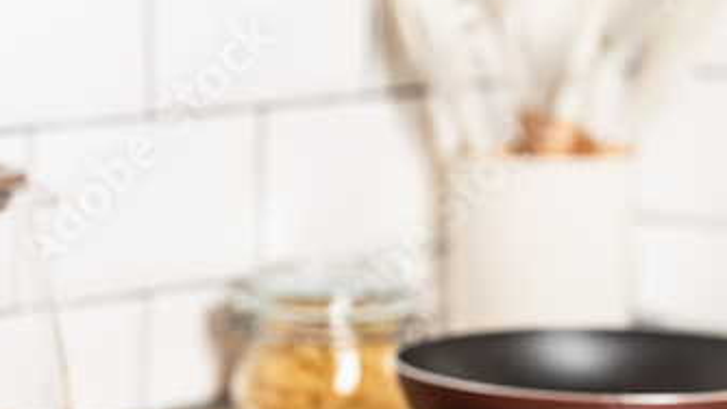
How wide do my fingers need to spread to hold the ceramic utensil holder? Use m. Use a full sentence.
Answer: The span of the ceramic utensil holder from edge to edge is 0.12 m.
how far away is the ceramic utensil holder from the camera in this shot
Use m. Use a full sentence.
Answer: Looking through the camera, the ceramic utensil holder is about 1.75 m away.
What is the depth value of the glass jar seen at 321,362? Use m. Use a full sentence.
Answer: The glass jar seen at 321,362 is at a depth of 1.63 m.
